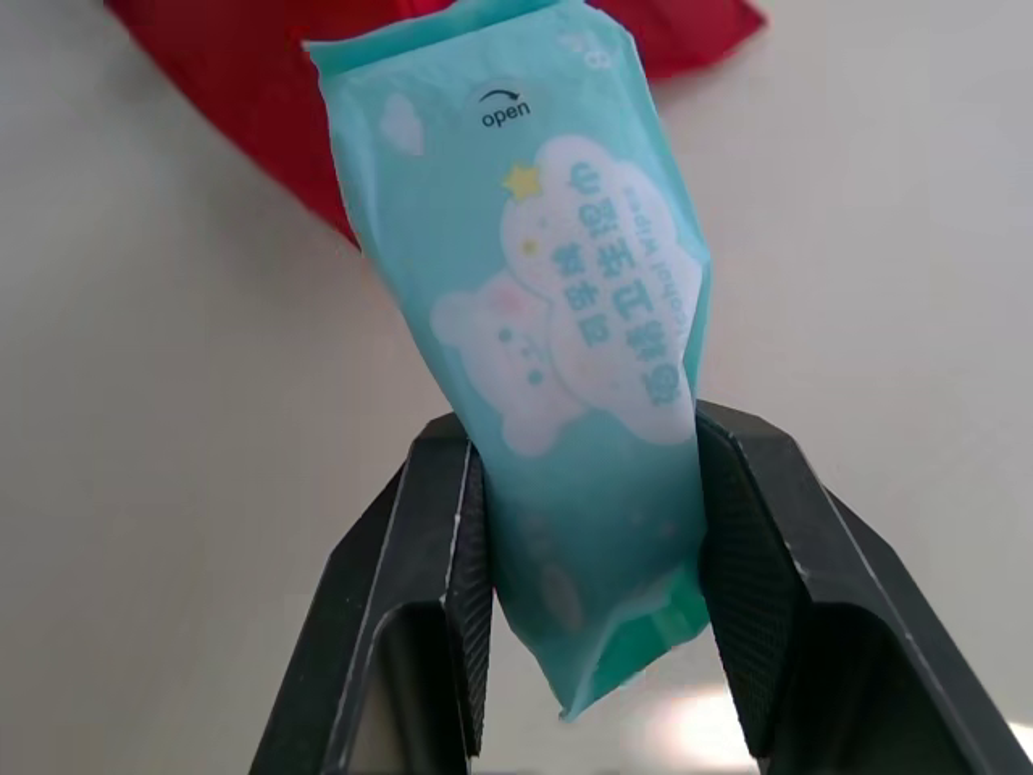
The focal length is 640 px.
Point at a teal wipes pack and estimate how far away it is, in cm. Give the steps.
Position in the image: (522, 213)
Endpoints: (438, 381), (708, 283)
Size in the image = √((708 - 438)² + (381 - 283)²) = 287 px
Physical size ≈ 3.8 cm
Depth = focal length · physical size / size in the image = 640 · 3.8 / 287 = 8.5 cm
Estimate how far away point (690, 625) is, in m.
0.082
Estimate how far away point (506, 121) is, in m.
0.081
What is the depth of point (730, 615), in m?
0.071
